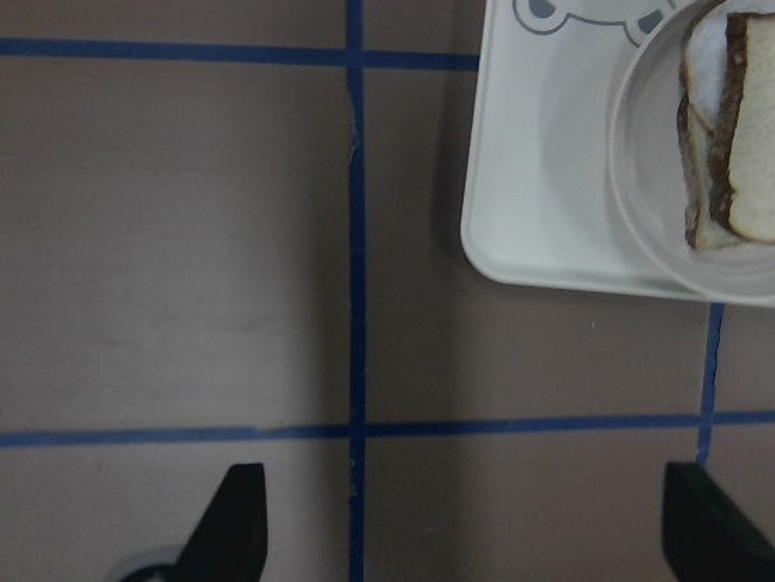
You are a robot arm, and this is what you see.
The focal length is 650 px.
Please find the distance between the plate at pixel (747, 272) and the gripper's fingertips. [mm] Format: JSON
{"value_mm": 346}
